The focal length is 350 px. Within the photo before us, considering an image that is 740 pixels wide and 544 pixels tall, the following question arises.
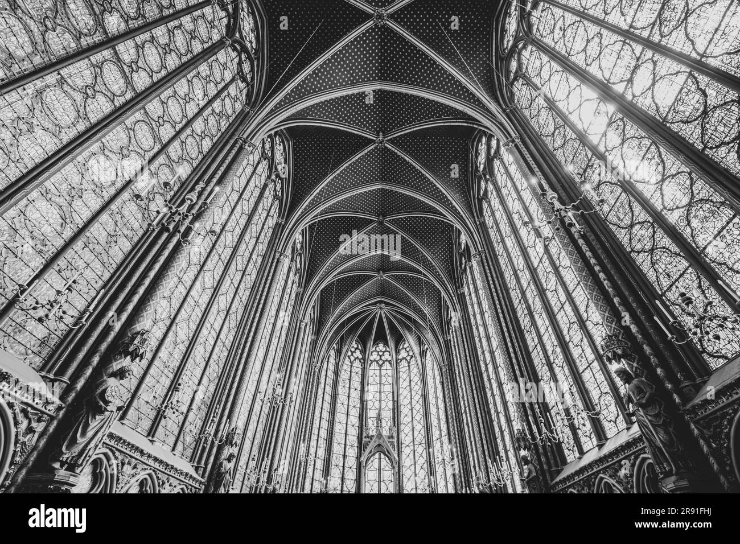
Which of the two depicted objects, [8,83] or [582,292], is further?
[582,292]

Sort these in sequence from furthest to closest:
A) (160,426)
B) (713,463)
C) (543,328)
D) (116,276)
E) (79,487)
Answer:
(543,328) → (160,426) → (116,276) → (79,487) → (713,463)

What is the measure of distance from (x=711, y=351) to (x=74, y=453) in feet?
33.0

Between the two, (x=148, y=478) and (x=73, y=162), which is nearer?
(x=73, y=162)

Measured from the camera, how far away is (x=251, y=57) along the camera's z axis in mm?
12555

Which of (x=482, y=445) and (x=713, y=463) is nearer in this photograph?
(x=713, y=463)

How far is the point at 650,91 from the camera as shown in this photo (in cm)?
668

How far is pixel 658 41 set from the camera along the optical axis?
6.42 meters

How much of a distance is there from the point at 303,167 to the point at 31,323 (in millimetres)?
13136

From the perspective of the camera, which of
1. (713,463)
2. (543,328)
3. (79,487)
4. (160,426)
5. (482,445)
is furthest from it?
(482,445)

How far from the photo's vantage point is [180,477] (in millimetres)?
8773

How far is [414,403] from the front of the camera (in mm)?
25109

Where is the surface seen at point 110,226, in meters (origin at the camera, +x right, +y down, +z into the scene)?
(-5.35, -0.93, 7.13)

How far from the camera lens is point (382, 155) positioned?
1727 centimetres

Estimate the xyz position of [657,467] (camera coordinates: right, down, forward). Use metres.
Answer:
(4.47, 3.04, 5.38)

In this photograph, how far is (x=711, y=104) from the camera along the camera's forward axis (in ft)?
18.1

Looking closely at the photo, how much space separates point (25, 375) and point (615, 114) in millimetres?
11831

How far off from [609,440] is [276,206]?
47.6ft

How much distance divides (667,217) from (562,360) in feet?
15.3

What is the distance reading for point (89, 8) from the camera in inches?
264

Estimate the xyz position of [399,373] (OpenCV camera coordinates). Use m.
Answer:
(2.33, 7.91, 26.95)

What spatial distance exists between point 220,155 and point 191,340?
5.56 metres

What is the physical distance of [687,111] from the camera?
5926 mm
